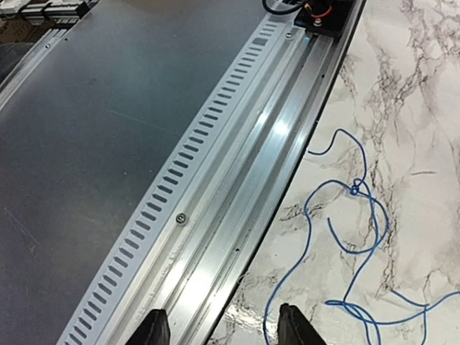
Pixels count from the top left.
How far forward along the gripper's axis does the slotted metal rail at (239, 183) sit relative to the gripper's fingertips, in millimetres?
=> roughly 207mm
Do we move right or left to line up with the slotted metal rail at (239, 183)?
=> right
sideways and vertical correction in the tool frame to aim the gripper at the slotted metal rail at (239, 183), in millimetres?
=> 17mm to the right, 65mm down
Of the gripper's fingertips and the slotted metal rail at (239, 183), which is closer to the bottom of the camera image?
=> the gripper's fingertips
